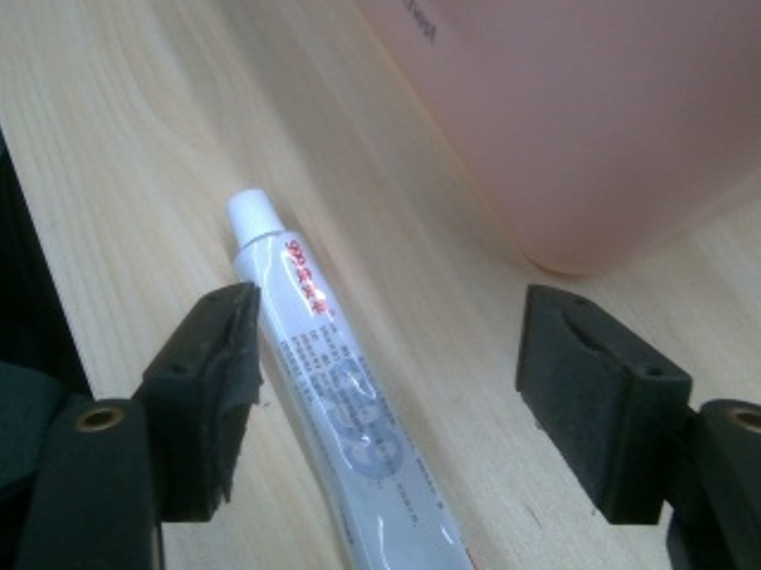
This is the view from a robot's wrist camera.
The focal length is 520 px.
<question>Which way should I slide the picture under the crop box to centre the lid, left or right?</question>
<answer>right</answer>
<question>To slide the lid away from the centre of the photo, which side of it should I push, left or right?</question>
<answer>right</answer>
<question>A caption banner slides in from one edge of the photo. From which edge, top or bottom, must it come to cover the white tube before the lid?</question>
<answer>bottom</answer>
